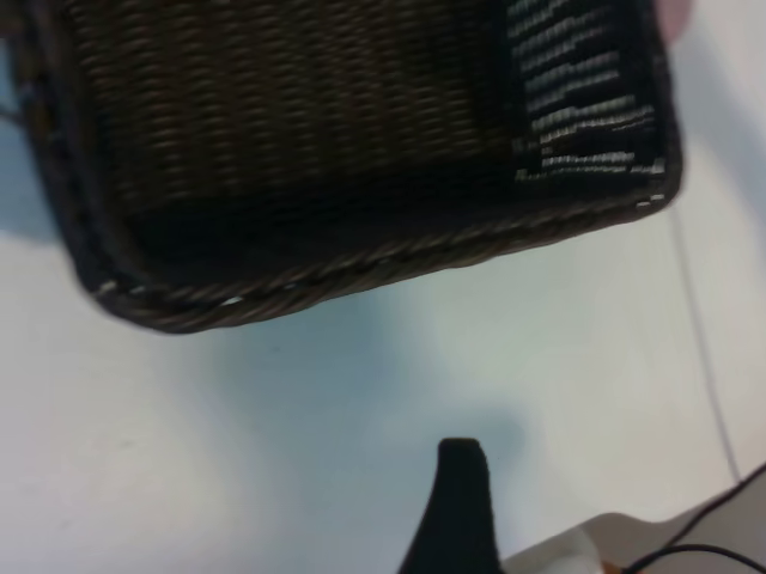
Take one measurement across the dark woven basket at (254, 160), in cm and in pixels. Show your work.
Physical size ≈ 30.1 cm
Edge pixels: (40, 166), (680, 166)
Size in the image = 680 - 40 = 640 px
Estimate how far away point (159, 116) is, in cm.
31.3
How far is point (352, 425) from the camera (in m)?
0.369
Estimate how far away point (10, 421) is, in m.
0.284
